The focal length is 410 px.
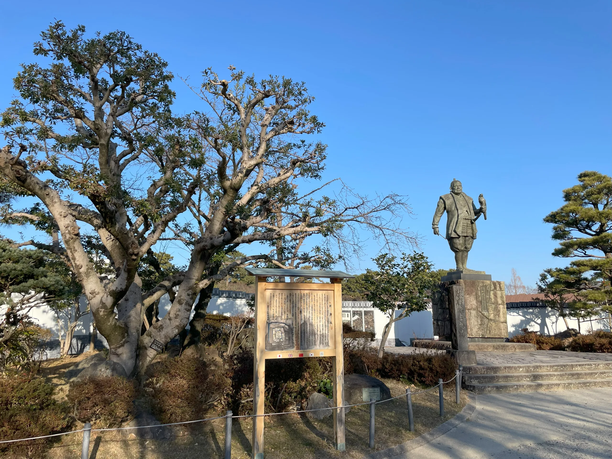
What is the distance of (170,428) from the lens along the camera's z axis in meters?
5.96

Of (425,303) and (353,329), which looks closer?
(425,303)

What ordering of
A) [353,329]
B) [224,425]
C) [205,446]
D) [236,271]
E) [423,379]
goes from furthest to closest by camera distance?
[353,329], [236,271], [423,379], [224,425], [205,446]

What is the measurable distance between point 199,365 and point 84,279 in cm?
246

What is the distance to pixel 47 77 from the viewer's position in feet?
24.4

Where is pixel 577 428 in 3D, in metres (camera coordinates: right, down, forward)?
(4.11, 3.01, 6.20)

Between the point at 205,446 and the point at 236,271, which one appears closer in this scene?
the point at 205,446

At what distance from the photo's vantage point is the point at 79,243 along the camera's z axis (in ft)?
22.1

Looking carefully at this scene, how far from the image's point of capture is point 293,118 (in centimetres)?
873

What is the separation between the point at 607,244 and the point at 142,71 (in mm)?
20238

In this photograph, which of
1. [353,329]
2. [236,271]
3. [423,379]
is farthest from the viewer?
[353,329]

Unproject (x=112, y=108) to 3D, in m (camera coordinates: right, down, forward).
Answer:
(-3.68, -2.31, 7.79)

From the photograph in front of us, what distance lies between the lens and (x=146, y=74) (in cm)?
768

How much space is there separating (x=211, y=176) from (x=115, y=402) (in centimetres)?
462

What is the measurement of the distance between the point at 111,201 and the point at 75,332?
35.8 ft

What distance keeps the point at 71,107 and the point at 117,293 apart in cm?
344

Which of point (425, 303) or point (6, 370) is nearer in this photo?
point (6, 370)

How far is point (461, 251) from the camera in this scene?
13.3 metres

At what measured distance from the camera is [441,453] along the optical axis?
5.32 metres

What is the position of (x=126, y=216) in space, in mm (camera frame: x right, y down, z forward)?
(-3333, -241, 7570)

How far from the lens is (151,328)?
8.06 meters

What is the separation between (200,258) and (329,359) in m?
3.46

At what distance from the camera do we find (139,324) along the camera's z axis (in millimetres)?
7973
